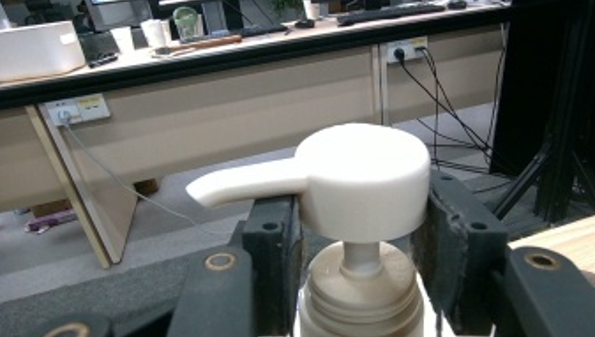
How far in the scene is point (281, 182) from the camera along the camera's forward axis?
8.4 centimetres

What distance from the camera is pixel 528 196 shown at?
4.929ft

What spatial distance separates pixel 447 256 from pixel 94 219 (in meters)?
1.589

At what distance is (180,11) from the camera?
162.3cm

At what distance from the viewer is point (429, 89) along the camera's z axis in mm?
1595

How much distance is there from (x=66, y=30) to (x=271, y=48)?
0.788m

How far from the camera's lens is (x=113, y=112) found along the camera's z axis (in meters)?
1.324

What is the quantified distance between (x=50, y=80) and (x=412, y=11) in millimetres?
1303

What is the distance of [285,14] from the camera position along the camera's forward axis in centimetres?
195.7

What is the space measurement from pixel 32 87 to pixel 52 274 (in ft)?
3.445

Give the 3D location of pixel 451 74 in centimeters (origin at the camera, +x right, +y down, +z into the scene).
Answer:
(66.3, -40.4, 160.6)

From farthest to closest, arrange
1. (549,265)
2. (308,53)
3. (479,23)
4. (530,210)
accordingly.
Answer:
(530,210), (479,23), (308,53), (549,265)

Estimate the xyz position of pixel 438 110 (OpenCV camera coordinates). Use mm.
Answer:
(626, -258, 1655)

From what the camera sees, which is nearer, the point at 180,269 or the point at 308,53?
the point at 308,53

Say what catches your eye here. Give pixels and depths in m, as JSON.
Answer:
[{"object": "ribbed neck cap", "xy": [359, 311], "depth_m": 0.082}]

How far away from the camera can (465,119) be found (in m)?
1.794

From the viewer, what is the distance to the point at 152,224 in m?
1.797

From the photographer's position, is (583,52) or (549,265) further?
(583,52)
